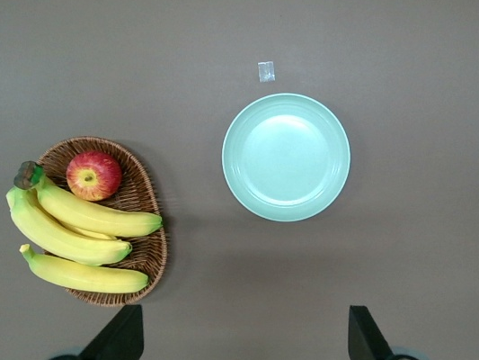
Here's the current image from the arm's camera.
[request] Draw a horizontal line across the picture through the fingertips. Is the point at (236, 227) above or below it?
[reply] Above.
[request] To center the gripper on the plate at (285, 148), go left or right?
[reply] Right.
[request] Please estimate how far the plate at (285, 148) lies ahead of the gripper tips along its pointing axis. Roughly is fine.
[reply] Approximately 40 centimeters.
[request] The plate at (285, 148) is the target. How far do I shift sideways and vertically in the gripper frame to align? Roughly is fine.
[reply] Right 4 centimeters and up 8 centimeters.
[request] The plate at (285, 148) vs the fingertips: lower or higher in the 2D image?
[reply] Higher.
